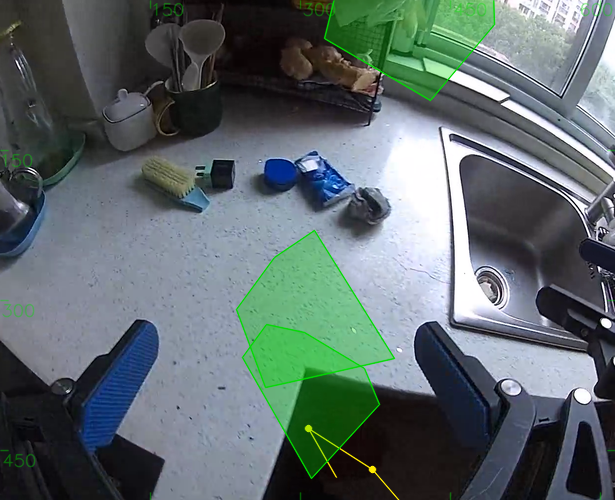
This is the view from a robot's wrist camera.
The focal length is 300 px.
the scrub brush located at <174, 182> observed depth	0.321 metres.
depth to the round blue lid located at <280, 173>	0.351 metres.
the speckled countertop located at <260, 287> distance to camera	0.291 metres.
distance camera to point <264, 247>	0.316 metres.
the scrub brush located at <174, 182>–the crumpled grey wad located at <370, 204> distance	0.227 metres.
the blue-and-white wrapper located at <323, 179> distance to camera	0.356 metres.
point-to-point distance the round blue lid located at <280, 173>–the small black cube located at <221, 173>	0.070 metres.
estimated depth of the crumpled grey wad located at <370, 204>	0.337 metres.
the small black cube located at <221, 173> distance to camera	0.338 metres.
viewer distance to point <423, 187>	0.400 metres.
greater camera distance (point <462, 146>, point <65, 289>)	Point <462, 146>.
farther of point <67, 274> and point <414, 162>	Point <414, 162>.
